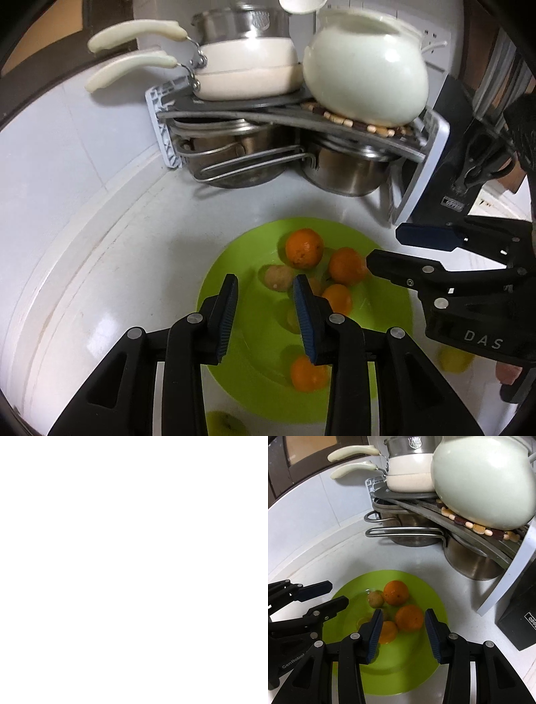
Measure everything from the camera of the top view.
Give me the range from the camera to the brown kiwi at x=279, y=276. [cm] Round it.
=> approximately 20 cm
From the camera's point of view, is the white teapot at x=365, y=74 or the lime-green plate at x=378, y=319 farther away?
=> the lime-green plate
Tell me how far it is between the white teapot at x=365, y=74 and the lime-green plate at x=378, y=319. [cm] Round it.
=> approximately 24 cm
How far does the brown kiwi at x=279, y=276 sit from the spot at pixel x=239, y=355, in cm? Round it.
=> approximately 9 cm
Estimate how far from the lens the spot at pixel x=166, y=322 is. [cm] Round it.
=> approximately 18 cm
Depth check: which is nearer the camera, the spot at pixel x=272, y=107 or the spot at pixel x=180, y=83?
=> the spot at pixel x=272, y=107
